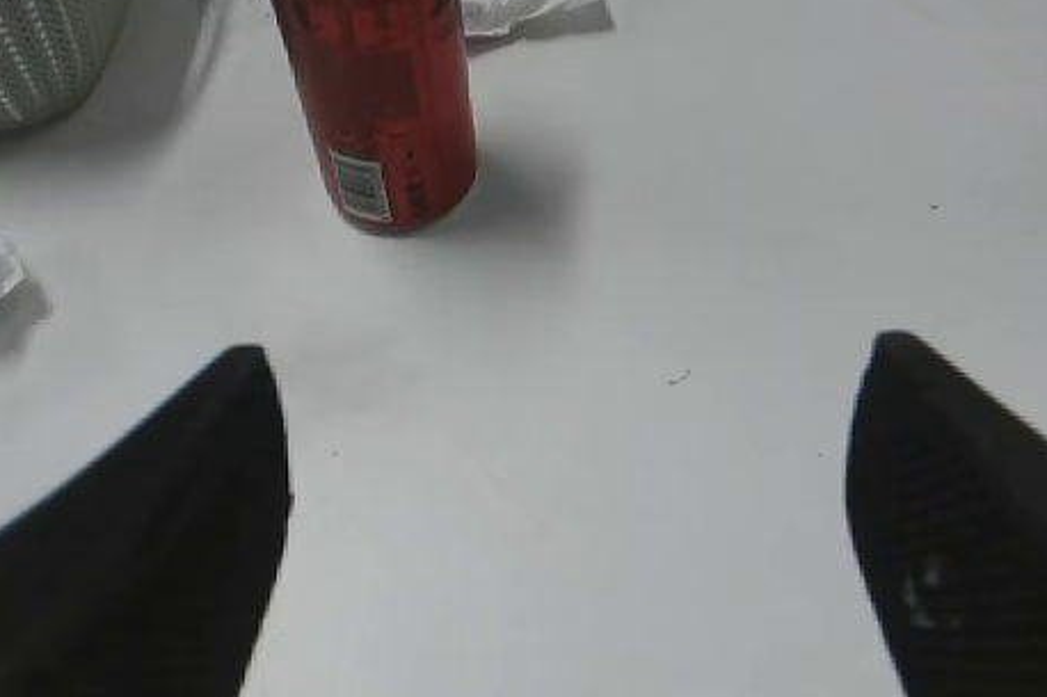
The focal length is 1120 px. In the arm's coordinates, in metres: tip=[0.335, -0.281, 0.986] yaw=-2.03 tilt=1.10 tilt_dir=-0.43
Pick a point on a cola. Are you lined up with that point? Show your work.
Cola: at (364, 7)
Where the gripper would land if it went straight down: below the picture
Offset right in the picture ≈ -0.061 m
Offset up in the picture ≈ 0.182 m
Picture right, in the arm's axes = (cos(yaw), sin(yaw)) = (cos(-2.03), sin(-2.03)) = (-0.443, -0.896)
Picture up, in the arm's axes = (-sin(yaw), cos(yaw)) = (0.896, -0.443)
Move = offset right * picture right + offset up * picture up = -0.061 * (-0.443, -0.896) + 0.182 * (0.896, -0.443) = (0.190, -0.026) m
New position = tip + move = (0.335, -0.281) + (0.190, -0.026) = (0.525, -0.307) m
Distance to move = sqrt(0.190^2 + (-0.026)^2) = 0.192 m
Lined up (within 0.02 m)? 0.192 >= 0.02, so no
